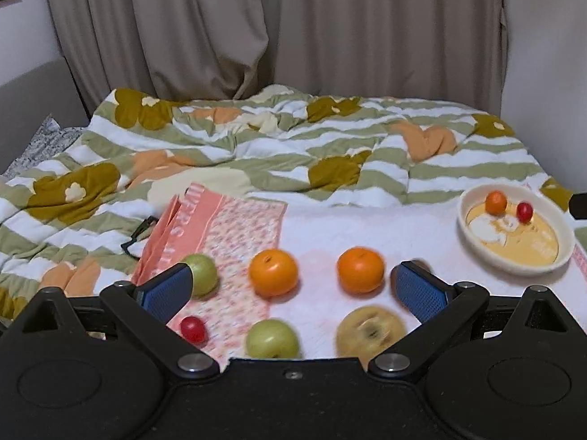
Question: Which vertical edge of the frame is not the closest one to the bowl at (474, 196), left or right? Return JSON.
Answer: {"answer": "left"}

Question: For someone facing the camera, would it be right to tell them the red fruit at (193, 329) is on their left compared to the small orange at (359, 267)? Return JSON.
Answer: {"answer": "no"}

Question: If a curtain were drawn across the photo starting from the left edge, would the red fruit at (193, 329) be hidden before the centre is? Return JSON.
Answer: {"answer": "yes"}

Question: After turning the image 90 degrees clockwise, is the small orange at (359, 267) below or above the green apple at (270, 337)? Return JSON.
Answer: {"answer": "below"}

